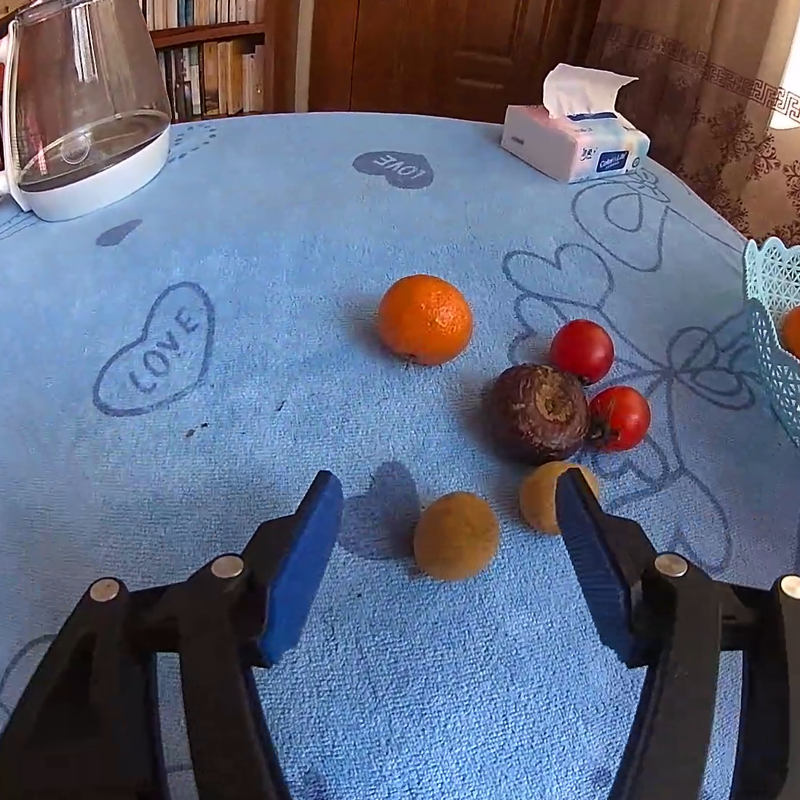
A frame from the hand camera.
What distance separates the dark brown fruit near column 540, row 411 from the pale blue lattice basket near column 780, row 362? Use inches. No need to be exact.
My estimate is 5 in.

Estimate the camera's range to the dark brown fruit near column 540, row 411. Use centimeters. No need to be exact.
Maybe 16 cm.

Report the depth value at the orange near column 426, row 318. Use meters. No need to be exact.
The orange near column 426, row 318 sits about 0.17 m away.

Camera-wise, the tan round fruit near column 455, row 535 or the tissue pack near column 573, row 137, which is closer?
The tan round fruit is the nearer one.

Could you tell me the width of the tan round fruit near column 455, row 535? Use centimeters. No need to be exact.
3 cm

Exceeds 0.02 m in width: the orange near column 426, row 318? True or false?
true

